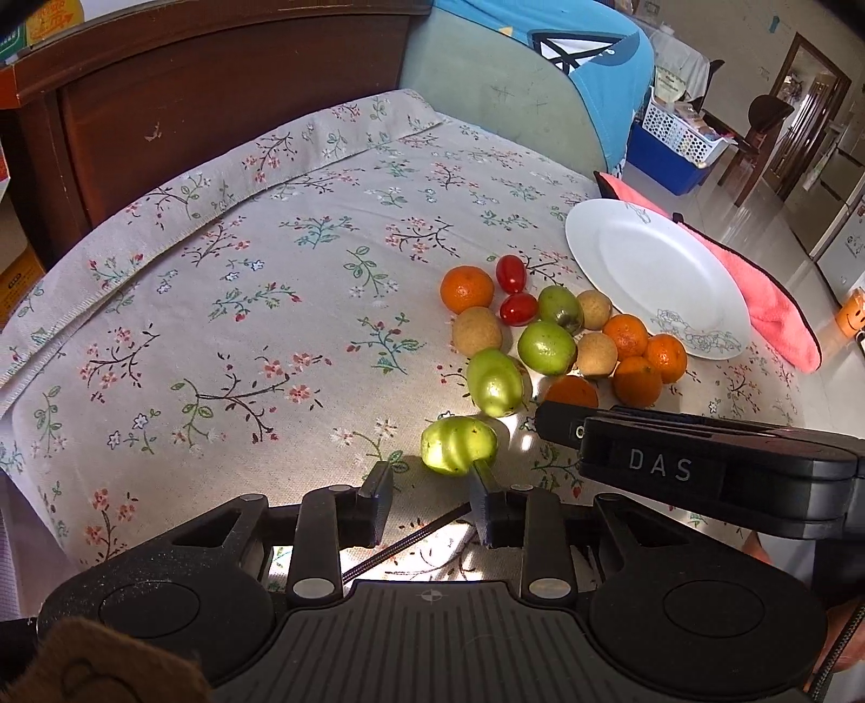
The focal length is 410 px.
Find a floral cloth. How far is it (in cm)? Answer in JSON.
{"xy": [250, 330], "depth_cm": 20.6}
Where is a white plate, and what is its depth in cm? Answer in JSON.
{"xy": [638, 257], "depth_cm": 33.1}
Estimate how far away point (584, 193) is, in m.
0.408
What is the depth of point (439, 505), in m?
0.174
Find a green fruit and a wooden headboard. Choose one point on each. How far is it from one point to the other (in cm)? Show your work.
Green fruit: at (452, 443), depth ≈ 16.3 cm
Wooden headboard: at (139, 96), depth ≈ 16.2 cm
Offset across the image ≈ 28.9 cm
Depth offset = 16.3 − 16.2 = 0.1 cm
Straight-line distance = √(offset across the image² + depth offset²) = √(28.9² + 0.1²) = 28.9 cm
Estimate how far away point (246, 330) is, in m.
0.205
